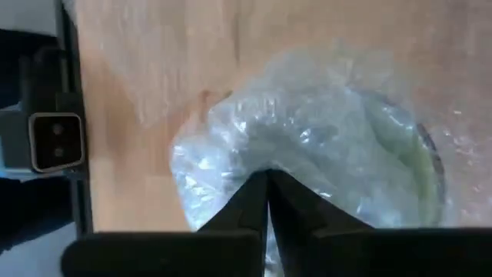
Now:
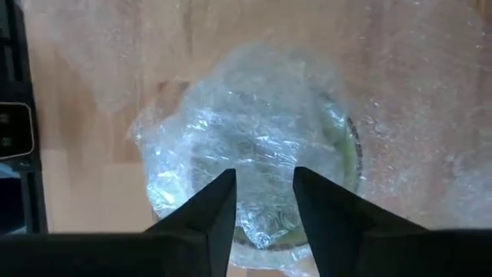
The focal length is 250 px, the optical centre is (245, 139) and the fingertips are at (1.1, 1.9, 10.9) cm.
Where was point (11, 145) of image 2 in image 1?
[62, 155]
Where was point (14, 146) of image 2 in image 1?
[65, 156]
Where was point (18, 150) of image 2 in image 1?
[68, 159]
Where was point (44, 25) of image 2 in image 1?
[95, 37]
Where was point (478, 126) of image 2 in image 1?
out of view
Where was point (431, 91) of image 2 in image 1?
out of view
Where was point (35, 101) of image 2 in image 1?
[86, 111]
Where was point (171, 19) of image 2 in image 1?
[215, 26]
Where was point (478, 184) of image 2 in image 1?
out of view
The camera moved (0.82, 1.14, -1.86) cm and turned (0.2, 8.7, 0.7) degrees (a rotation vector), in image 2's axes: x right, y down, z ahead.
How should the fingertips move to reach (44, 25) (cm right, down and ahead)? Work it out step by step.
Match in image 1: (95, 37)
Lens distortion: small
Without the rotation = (95, 37) rotated by (-0.2, -8.7, -0.7) degrees = (37, 29)
Shift in x = 37 - 44 = -7 px, too small to triangulate
Estimated depth ≈ 20.7 cm
Right of the camera ≈ -16.8 cm
Down from the camera ≈ -9.5 cm
From the fingertips = (right, down, depth) - fingertips = (-16.8, -9.5, 20.7) - (1.1, 1.9, 10.9) = (-17.9, -11.4, 9.8) cm
Between the fingers? no
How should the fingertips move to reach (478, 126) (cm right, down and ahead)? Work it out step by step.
Match in image 1: out of view, so can't triangulate
Estimated depth ≈ 23.1 cm
Right of the camera ≈ 21.8 cm
Down from the camera ≈ -1.2 cm
From the fingertips = (right, down, depth) - fingertips = (21.8, -1.2, 23.1) - (1.1, 1.9, 10.9) = (20.7, -3.1, 12.2) cm
Between the fingers? no
